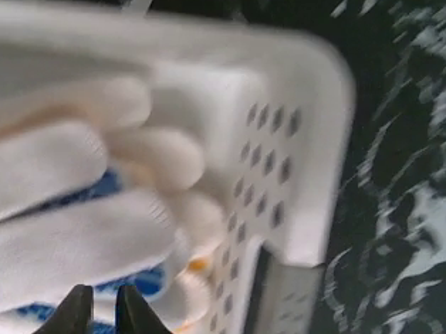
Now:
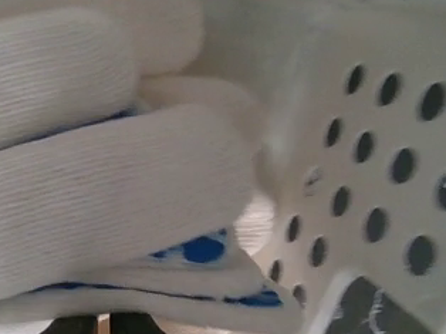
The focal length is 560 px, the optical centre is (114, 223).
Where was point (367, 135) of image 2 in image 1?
[257, 149]
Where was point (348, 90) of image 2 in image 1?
[248, 122]
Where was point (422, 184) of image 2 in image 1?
[275, 171]
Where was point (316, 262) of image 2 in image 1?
[240, 240]
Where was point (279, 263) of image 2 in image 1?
[228, 249]
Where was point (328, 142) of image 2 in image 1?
[243, 159]
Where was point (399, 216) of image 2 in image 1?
[269, 195]
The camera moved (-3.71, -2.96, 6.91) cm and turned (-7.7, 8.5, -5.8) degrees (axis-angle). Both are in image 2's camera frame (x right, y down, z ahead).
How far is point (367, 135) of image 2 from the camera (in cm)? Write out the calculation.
In image 1: (257, 149)
Lens distortion: small
Corrected for the turn = (257, 149) rotated by (7.7, -8.5, 5.8) degrees = (184, 85)
Parallax in x = 184 - 367 = -183 px
Pixels from centre = 184 - 114 = 70 px
Depth = (focal length * move right - pixels from centre * move ahead) / parallax = (560 * (-3.71) - 70 * 6.91) / (-183) = (-2077.6 - 483.7) / (-183) = -2561.3 / (-183) = 14.0 cm
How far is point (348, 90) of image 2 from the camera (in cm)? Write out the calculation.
In image 1: (248, 122)
Lens distortion: small
Corrected for the turn = (248, 122) rotated by (7.7, -8.5, 5.8) degrees = (179, 56)
Parallax in x = 179 - 348 = -169 px
Pixels from centre = 179 - 114 = 65 px
Depth = (focal length * move right - pixels from centre * move ahead) / parallax = (560 * (-3.71) - 65 * 6.91) / (-169) = (-2077.6 - 449.15) / (-169) = -2526.75 / (-169) = 15.0 cm
